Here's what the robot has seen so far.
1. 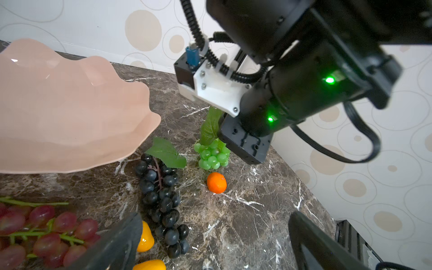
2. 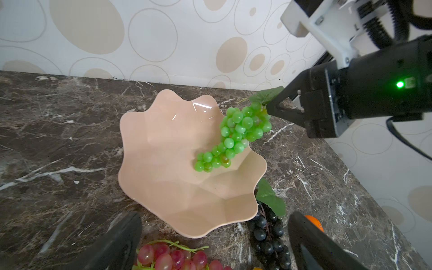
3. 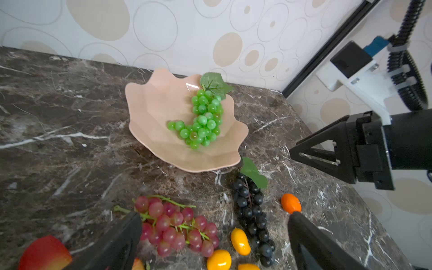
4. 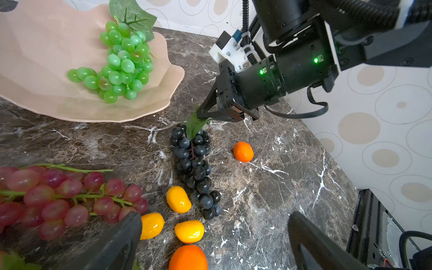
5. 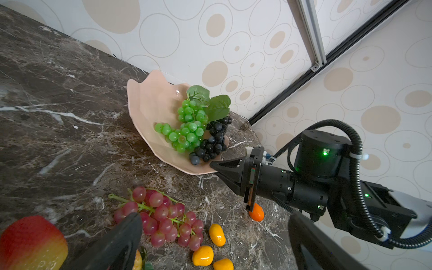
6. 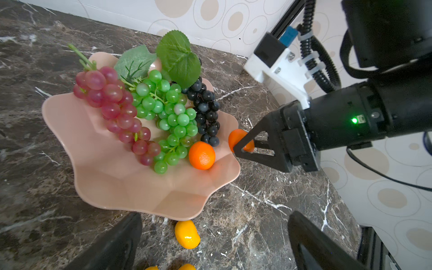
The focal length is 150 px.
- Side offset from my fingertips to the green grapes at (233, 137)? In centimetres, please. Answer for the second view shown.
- Laterally, the green grapes at (233, 137) lies away from the gripper tips by 3.7 cm right.
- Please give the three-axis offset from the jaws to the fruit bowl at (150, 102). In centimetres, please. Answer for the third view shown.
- Your fingertips get to the fruit bowl at (150, 102) if you move the hand 13.2 cm left, 0.1 cm up and 25.4 cm forward.
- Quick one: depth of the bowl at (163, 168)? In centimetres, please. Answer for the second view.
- The distance from the camera to the bowl at (163, 168) is 26.2 cm.
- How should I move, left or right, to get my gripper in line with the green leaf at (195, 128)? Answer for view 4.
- Relative to my fingers, the green leaf at (195, 128) is on my left.
